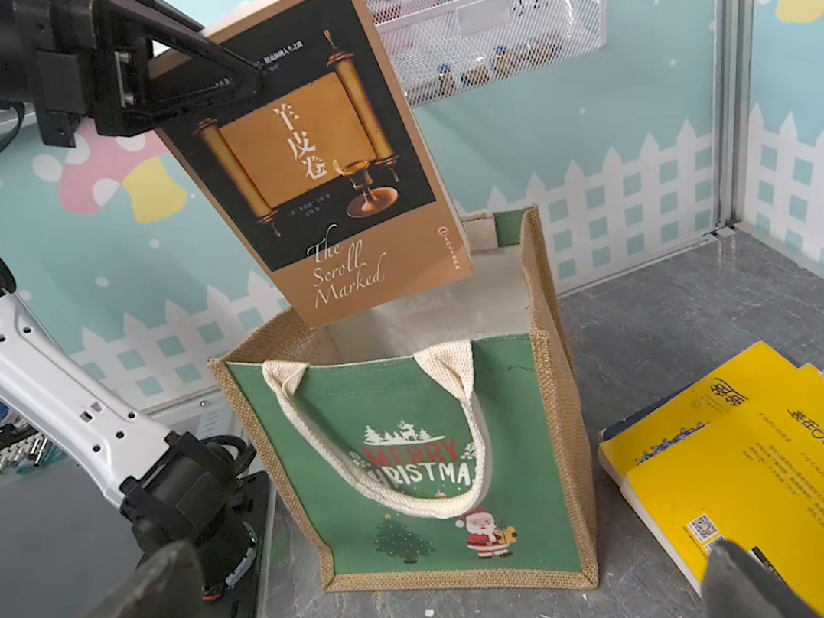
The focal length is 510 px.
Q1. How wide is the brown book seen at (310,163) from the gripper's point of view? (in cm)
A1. About 14 cm

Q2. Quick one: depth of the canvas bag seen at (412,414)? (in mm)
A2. About 353 mm

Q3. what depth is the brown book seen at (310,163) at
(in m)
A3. About 0.33 m

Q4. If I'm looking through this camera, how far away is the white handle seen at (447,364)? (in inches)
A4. About 13 in

